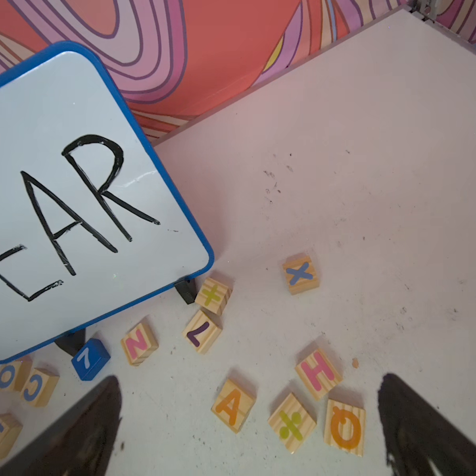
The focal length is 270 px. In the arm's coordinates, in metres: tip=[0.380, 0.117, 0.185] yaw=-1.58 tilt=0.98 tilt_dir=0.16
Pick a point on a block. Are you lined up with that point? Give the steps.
Block: at (293, 423)
Spot straight below the gripper: (304, 390)
Offset right in the image ≈ -0.011 m
Offset up in the image ≈ -0.023 m
Image right, in the arm's axes = (cos(yaw), sin(yaw)) = (cos(-1.58), sin(-1.58)) = (-0.009, -1.000)
Image up, in the arm's axes = (-sin(yaw), cos(yaw)) = (1.000, -0.009)
Move = offset right · image right + offset up · image up = -0.011 · (-0.009, -1.000) + (-0.023) · (1.000, -0.009) = (-0.023, 0.011) m
Target = tip + move = (0.380, 0.117) + (-0.023, 0.011) = (0.357, 0.128) m
Length of the move = √((-0.023)² + 0.011²) = 0.025 m
Lined up (within 0.02 m)? 0.025 ≥ 0.02, so no
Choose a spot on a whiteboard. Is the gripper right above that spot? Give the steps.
Whiteboard: at (41, 227)
Spot straight below the gripper: (304, 390)
Offset right in the image ≈ -0.223 m
Offset up in the image ≈ 0.126 m
Image right, in the arm's axes = (cos(yaw), sin(yaw)) = (cos(-1.58), sin(-1.58)) = (-0.009, -1.000)
Image up, in the arm's axes = (-sin(yaw), cos(yaw)) = (1.000, -0.009)
Move = offset right · image right + offset up · image up = -0.223 · (-0.009, -1.000) + 0.126 · (1.000, -0.009) = (0.128, 0.222) m
Target = tip + move = (0.380, 0.117) + (0.128, 0.222) = (0.508, 0.339) m
Length of the move = √(0.128² + 0.222²) = 0.256 m
Lined up (within 0.02 m)? 0.256 ≥ 0.02, so no
